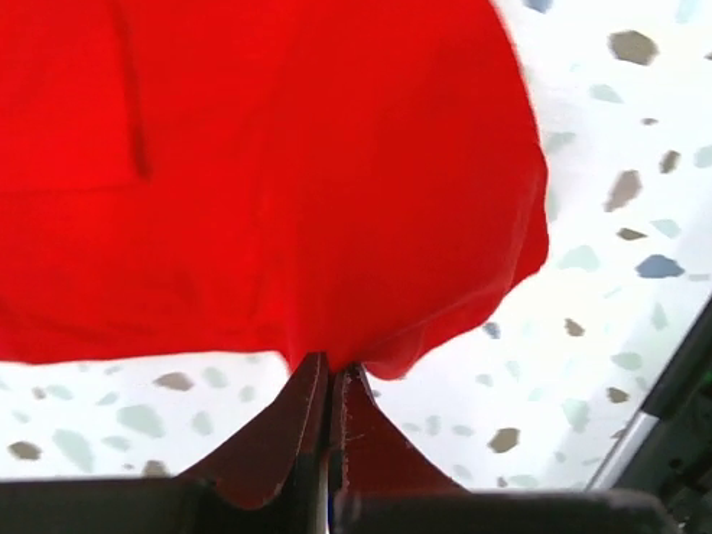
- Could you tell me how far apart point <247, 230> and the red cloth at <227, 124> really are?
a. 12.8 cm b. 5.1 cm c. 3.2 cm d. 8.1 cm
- b
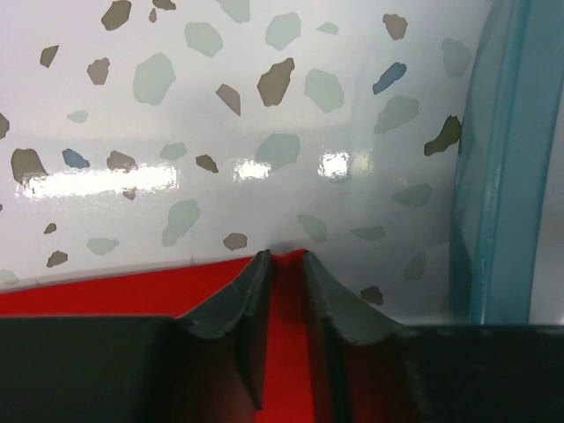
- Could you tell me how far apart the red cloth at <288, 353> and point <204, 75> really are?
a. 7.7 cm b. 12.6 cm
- b
